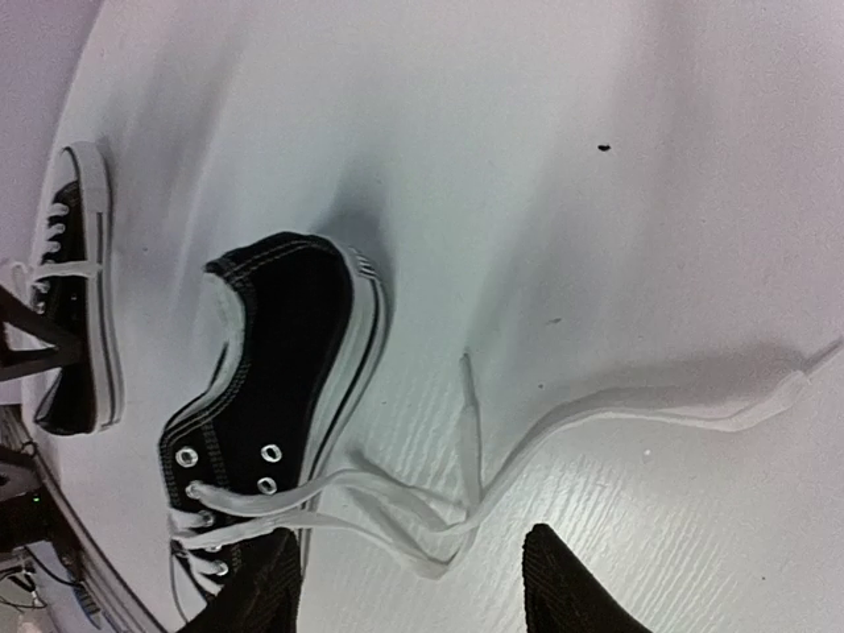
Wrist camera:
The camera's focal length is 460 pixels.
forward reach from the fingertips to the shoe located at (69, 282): 207 mm
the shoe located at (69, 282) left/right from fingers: 271 mm to the left
